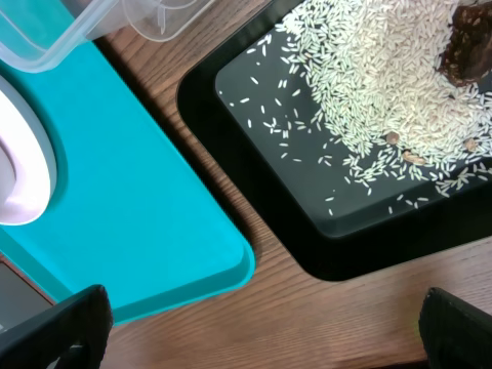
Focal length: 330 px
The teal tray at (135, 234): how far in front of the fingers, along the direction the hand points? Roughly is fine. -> About 22 cm.
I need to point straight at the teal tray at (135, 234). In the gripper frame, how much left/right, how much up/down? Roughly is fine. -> Left 13 cm, down 12 cm.
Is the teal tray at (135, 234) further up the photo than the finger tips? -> Yes.
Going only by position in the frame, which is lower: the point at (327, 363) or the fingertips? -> The point at (327, 363).
